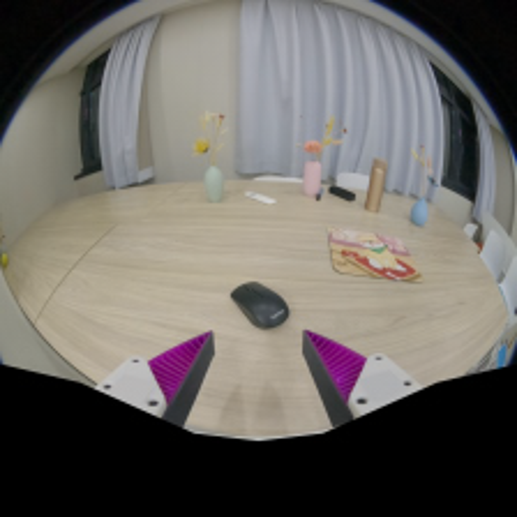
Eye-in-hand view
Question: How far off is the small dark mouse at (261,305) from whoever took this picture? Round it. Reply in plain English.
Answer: That's 0.30 m.

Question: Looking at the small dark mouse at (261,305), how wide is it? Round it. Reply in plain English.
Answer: That'd be about 0.05 m.

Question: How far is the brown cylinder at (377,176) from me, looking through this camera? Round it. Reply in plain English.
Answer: 0.61 m, roughly.

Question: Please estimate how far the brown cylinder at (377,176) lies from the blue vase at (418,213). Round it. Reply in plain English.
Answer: About 0.23 m, straight-line.

